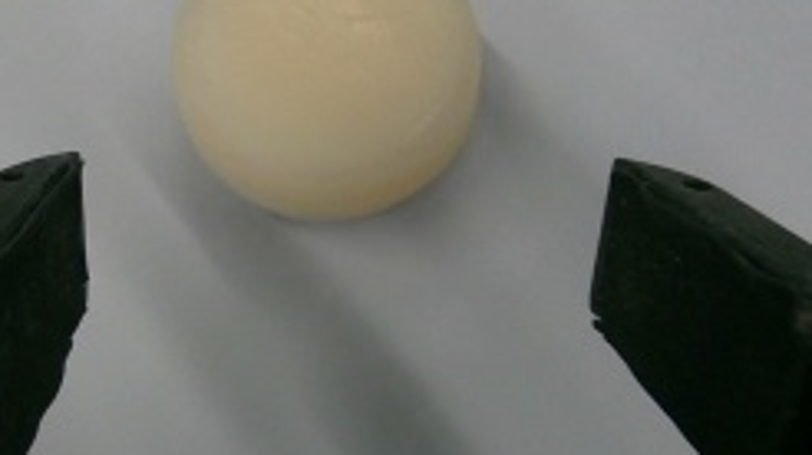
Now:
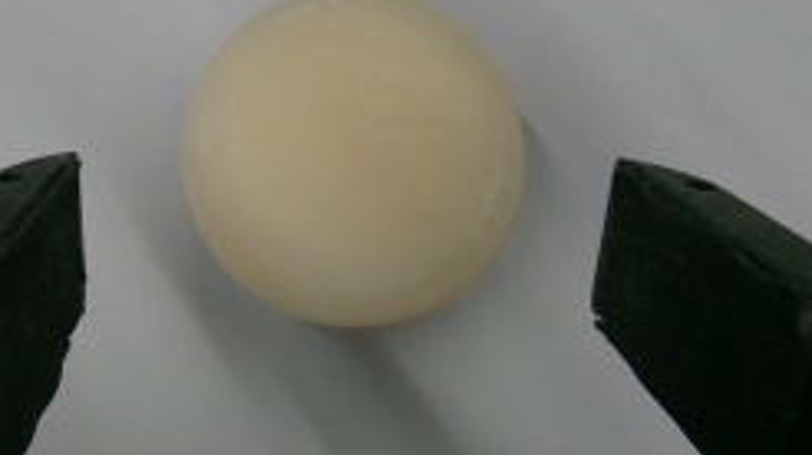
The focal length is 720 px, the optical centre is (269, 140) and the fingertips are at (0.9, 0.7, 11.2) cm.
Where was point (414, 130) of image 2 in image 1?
[379, 25]
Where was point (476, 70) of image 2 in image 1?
out of view
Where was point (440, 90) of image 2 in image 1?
out of view
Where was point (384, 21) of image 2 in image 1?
out of view
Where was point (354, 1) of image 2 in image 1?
out of view
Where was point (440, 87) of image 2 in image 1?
out of view
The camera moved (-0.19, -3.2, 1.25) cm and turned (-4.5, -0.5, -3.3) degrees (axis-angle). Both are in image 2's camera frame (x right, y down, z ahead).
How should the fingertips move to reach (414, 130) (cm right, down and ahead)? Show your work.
Same point in image 1: (379, 25)
Lens distortion: small
Corrected for the turn = (379, 25) rotated by (4.5, 0.5, 3.3) degrees = (395, -27)
Shift in y = -27 − 130 = -157 px
Pixels from centre = -27 − 140 = -167 px
Depth = (focal length × move down − pixels from centre × move ahead) ÷ shift = (720 × (-3.2) − (-167) × 1.25) ÷ (-157) = (-2304 − (-208.75)) ÷ (-157) = -2095.25 ÷ (-157) = 13.3 cm
Right of the camera = (x − centre x) × depth ÷ focal length = (414 − 269) × 13.3 ÷ 720 = 2.7 cm
Down from the camera = (y − centre y) × depth ÷ focal length = (130 − 140) × 13.3 ÷ 720 = -0.2 cm
Offset = (right, down, depth) − fingertips = (2.7, -0.2, 13.3) − (0.9, 0.7, 11.2) = (1.8, -0.9, 2.1) cm
Between the fingers? no
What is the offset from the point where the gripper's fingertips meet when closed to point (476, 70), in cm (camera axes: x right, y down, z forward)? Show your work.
Same point in image 1: out of view, so can't triangulate
Depth by eye ≈ 13.8 cm
Right of the camera = (x − centre x) × depth ÷ focal length = (476 − 269) × 13.8 ÷ 720 = 4.0 cm
Down from the camera = (y − centre y) × depth ÷ focal length = (70 − 140) × 13.8 ÷ 720 = -1.3 cm
Offset = (right, down, depth) − fingertips = (4.0, -1.3, 13.8) − (0.9, 0.7, 11.2) = (3.1, -2.0, 2.6) cm
Between the fingers? no
